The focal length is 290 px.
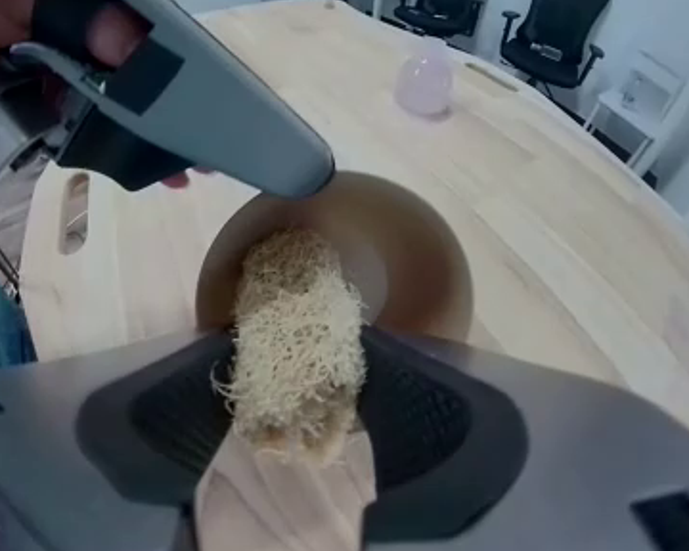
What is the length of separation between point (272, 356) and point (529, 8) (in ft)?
7.80

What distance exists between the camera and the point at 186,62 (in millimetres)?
47

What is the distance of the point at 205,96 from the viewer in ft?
0.18

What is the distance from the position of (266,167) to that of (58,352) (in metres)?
0.22

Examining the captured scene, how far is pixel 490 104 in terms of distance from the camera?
368 millimetres

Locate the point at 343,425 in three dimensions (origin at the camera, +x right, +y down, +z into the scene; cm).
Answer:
(0.1, 5.0, 9.7)

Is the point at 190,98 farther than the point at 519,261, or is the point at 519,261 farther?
the point at 519,261

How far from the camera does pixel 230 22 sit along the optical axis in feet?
1.61

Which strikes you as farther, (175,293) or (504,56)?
(504,56)

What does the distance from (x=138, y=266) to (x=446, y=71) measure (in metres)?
0.41

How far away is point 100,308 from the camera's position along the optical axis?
0.593 feet

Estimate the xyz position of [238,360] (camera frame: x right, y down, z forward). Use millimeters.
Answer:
(-34, 29, 94)

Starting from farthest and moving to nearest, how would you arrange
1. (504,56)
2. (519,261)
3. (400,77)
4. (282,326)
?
(504,56) > (400,77) > (519,261) > (282,326)

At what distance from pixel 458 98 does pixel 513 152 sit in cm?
12.8

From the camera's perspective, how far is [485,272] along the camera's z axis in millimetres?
236

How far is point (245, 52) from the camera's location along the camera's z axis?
0.40m

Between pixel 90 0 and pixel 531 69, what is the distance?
203.1cm

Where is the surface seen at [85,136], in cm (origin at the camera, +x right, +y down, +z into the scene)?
(-11.0, -5.2, 8.3)

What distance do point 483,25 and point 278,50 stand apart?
2.25 meters

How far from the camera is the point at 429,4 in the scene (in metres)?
1.58

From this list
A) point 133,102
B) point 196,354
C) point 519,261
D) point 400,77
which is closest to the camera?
point 133,102

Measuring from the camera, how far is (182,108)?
5.5 cm

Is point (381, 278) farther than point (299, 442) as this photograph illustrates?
Yes
